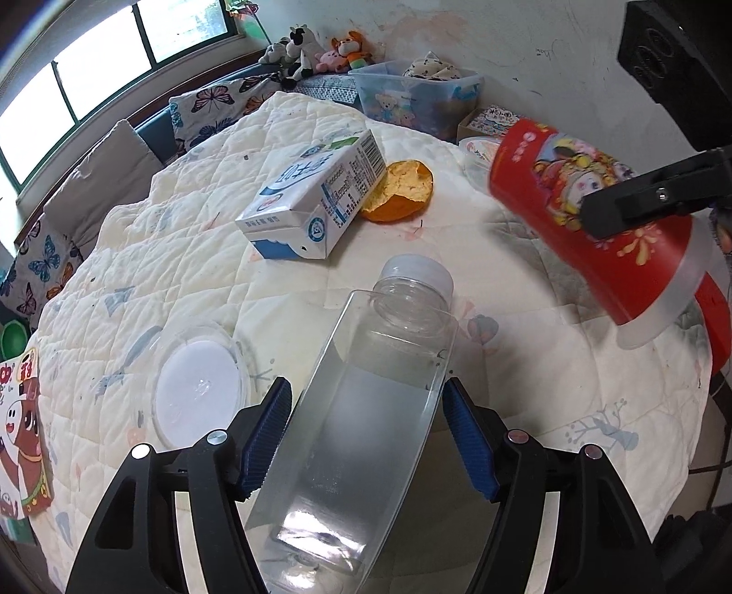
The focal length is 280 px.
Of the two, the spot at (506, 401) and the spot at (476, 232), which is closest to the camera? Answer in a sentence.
Between the spot at (506, 401) and the spot at (476, 232), the one more in the foreground is the spot at (506, 401).

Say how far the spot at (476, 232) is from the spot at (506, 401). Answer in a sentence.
The spot at (476, 232) and the spot at (506, 401) are 12.3 cm apart.

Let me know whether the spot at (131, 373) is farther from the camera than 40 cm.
Nope.

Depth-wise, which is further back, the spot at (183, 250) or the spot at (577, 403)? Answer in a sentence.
Ranking the spot at (183, 250) and the spot at (577, 403) by depth, the farther comes out as the spot at (183, 250).

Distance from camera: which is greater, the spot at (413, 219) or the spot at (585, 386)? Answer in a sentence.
Between the spot at (413, 219) and the spot at (585, 386), the one lying at greater depth is the spot at (413, 219).

